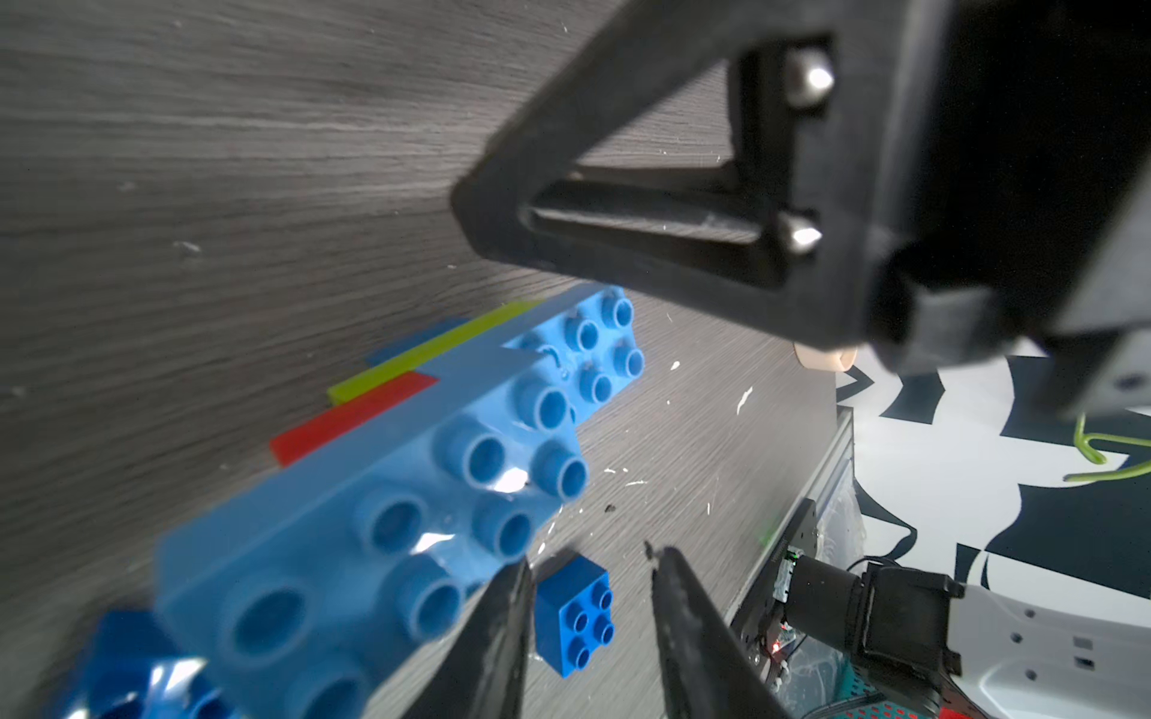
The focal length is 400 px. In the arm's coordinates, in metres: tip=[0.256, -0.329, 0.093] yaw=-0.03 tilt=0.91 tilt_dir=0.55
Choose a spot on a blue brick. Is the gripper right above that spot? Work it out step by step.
Blue brick: pixel (573, 595)
Spot straight below the gripper: (435, 491)
Error right in the picture ≈ 0.055 m
Error up in the picture ≈ -0.054 m
Picture right, in the arm's axes = (cos(yaw), sin(yaw)) = (cos(-0.03), sin(-0.03)) = (1.000, -0.030)
Picture up, in the arm's axes = (-sin(yaw), cos(yaw)) = (0.030, 1.000)
Move = error right × picture right + error up × picture up = 0.055 × (1.000, -0.030) + (-0.054) × (0.030, 1.000) = (0.053, -0.056) m
Goal = tip + move = (0.256, -0.329) + (0.053, -0.056) = (0.309, -0.385) m
Distance to move = √(0.053² + (-0.056)²) = 0.077 m
Lined up (within 0.02 m)? 0.077 ≥ 0.02, so no
